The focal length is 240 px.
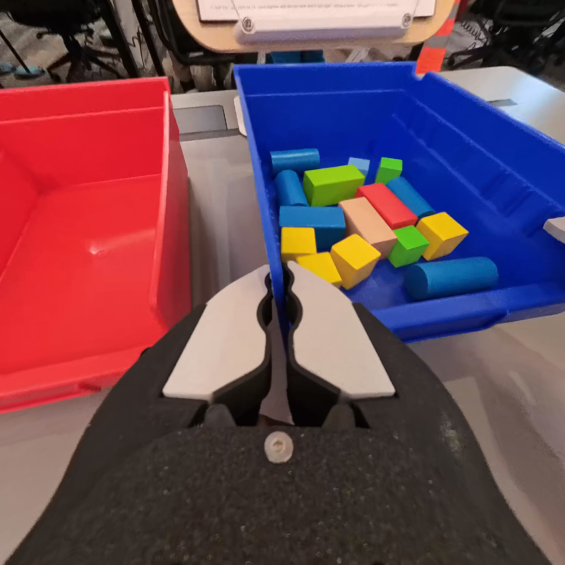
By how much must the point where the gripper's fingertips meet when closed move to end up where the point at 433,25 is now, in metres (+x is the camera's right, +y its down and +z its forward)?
(0.192, -0.317, 0.158)

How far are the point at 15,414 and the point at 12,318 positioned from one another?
3.51 inches

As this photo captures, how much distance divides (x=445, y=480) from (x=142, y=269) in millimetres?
271

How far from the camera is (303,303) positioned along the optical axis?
95mm

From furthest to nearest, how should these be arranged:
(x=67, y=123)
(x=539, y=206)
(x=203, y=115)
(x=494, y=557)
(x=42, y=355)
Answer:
1. (x=203, y=115)
2. (x=67, y=123)
3. (x=42, y=355)
4. (x=539, y=206)
5. (x=494, y=557)

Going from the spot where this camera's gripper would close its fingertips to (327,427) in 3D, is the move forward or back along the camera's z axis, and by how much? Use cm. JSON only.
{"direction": "back", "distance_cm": 8.7}

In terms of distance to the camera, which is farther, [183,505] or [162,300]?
[162,300]

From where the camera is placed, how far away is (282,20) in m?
0.261

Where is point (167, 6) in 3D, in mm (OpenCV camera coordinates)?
(-542, -1308, 1122)

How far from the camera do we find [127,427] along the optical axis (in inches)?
2.20

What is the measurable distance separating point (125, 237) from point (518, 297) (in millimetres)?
349

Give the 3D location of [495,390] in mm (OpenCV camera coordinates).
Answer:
(171, 86, 190)

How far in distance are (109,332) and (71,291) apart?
6.8cm

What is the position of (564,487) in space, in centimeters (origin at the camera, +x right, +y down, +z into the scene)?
(18.9, 13.7, 15.9)

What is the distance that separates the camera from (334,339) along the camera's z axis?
0.079 meters

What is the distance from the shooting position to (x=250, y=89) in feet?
0.854

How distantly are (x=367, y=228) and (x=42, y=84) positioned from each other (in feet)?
11.137

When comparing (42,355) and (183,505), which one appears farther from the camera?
(42,355)

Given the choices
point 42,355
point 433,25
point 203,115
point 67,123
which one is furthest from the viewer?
point 203,115

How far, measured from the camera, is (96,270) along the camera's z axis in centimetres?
24.4

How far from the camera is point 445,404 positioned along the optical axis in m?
0.060

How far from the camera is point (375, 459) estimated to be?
47 millimetres

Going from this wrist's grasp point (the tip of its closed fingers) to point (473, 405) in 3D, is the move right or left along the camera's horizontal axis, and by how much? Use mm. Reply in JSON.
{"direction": "right", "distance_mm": 149}

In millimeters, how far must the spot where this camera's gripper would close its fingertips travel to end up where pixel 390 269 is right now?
129

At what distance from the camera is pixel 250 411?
0.559 ft

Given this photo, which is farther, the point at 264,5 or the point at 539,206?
the point at 264,5

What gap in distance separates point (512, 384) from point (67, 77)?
3.197m
